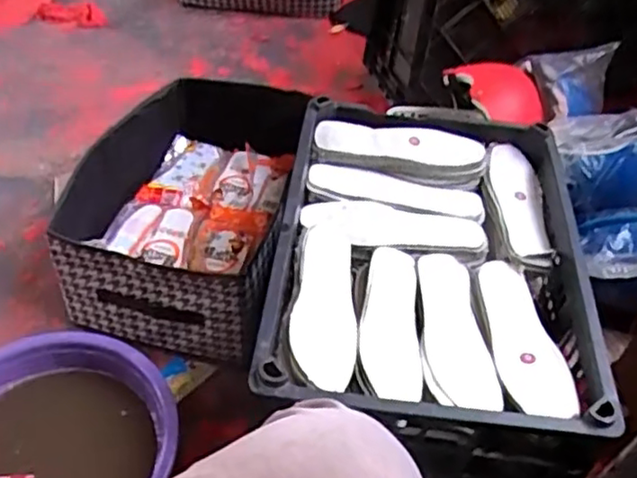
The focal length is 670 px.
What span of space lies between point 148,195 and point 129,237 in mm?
102

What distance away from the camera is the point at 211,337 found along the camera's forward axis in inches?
36.13

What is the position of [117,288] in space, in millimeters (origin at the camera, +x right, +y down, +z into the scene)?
(-273, 68, 904)

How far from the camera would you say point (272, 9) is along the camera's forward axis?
1.675 metres

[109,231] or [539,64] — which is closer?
[109,231]

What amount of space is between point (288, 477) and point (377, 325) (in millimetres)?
436

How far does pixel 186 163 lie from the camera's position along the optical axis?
1.188m

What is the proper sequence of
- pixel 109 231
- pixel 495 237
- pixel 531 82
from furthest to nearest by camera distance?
pixel 531 82 → pixel 109 231 → pixel 495 237

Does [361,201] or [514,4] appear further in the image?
[514,4]

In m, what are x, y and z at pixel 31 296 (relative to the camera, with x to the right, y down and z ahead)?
(-0.440, 0.089, 1.021)

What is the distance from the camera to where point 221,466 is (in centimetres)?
36.1

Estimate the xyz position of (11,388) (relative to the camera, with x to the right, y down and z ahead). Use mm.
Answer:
(-395, 192, 856)

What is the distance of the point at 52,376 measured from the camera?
862mm

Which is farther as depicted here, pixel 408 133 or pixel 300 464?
pixel 408 133

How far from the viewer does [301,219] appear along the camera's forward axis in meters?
0.827

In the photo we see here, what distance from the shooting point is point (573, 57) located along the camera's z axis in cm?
117.0

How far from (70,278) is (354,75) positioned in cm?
82.6

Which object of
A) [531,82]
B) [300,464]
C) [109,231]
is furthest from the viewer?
[531,82]

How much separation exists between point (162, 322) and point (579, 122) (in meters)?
0.709

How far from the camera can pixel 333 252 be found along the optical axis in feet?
2.615

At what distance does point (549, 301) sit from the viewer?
0.814 metres

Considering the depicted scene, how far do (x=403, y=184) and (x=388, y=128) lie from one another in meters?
0.082

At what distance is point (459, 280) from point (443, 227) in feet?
0.271
